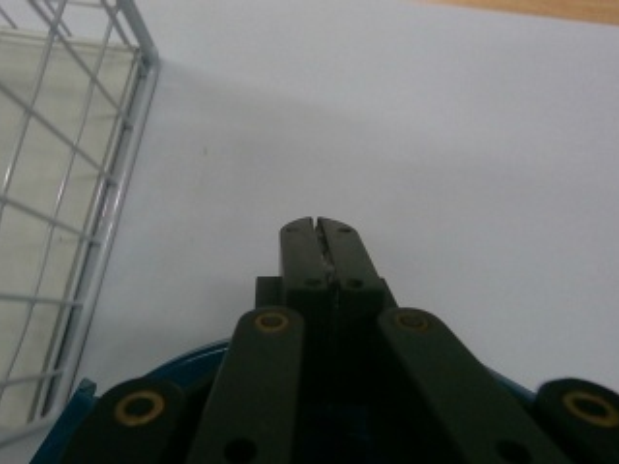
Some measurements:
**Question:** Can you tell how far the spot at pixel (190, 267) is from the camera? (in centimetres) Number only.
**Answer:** 16.7

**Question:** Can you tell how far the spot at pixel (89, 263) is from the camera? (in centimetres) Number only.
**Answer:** 16.2

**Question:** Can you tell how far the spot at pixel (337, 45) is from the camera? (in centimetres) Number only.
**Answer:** 19.1

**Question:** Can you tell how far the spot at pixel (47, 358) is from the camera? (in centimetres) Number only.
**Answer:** 14.7

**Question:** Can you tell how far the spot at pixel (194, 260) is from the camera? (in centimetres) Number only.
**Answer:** 16.8

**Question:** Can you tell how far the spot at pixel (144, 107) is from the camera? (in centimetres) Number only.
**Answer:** 18.0

